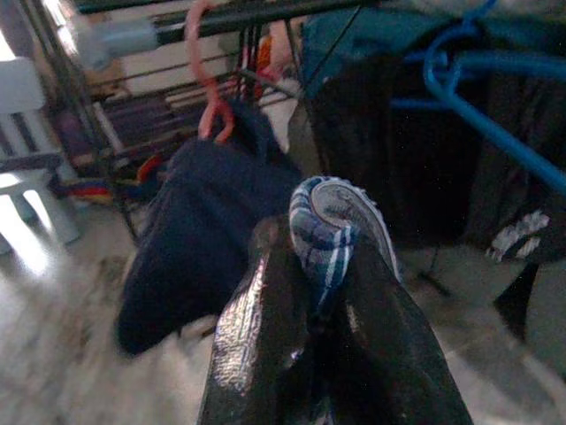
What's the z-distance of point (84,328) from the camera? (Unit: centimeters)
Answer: 99.3
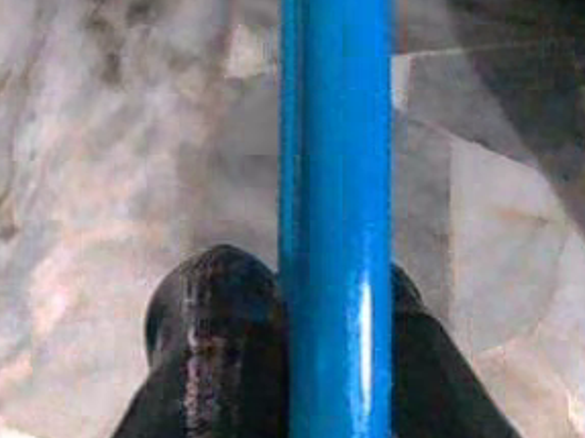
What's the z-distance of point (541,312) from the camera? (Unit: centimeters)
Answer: 89.2
